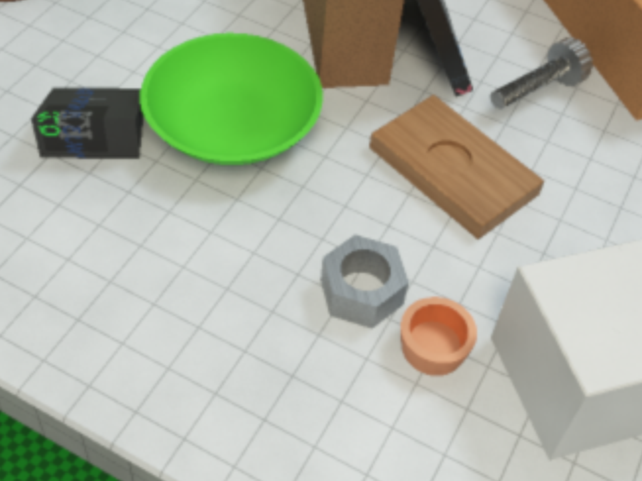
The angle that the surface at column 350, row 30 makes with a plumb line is 0 deg.
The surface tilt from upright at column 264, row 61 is 38 deg.
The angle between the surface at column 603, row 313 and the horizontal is 0 deg.
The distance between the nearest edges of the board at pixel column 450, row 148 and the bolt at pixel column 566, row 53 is 2.0 cm.
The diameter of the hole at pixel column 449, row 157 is 2.1 cm.
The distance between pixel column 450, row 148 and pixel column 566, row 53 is 8.5 cm.
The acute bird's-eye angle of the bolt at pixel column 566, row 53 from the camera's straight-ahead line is 49 deg.
